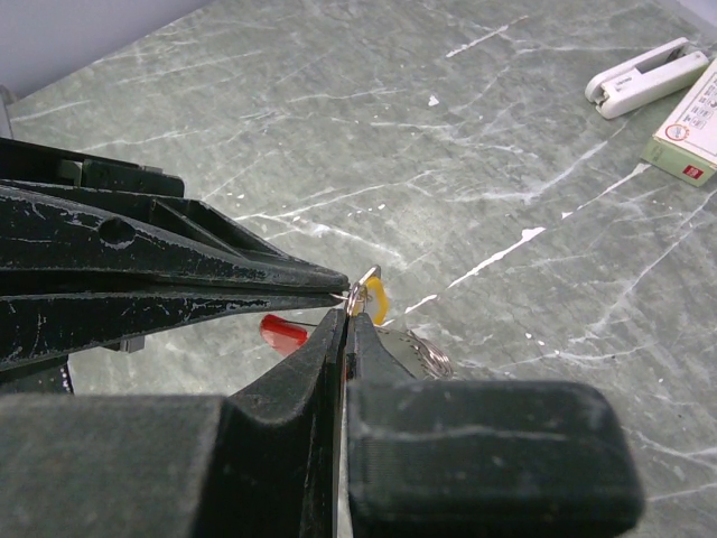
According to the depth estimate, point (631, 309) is 13.7 inches from the camera.
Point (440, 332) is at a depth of 14.3 inches.
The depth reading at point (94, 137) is 20.2 inches.
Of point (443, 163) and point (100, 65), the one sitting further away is point (100, 65).
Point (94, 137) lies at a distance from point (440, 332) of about 18.0 inches.
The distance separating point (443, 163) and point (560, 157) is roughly 4.3 inches.
